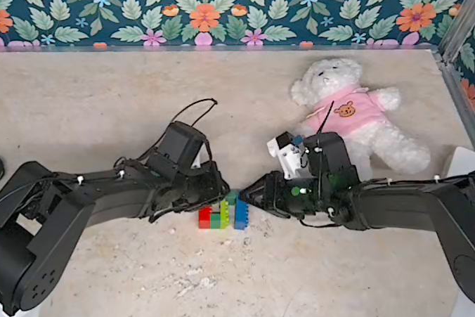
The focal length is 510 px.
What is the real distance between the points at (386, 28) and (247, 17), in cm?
33.2
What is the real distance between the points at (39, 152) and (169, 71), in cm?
34.5
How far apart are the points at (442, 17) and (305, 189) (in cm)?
64.1
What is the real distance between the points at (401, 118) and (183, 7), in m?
0.531
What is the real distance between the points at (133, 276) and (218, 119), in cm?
37.8
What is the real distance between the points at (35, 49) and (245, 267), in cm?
72.0
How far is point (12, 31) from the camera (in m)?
1.224
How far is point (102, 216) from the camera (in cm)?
61.7
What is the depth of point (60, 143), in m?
1.058
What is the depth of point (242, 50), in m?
1.240
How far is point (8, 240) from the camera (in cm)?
52.1
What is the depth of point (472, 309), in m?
0.548
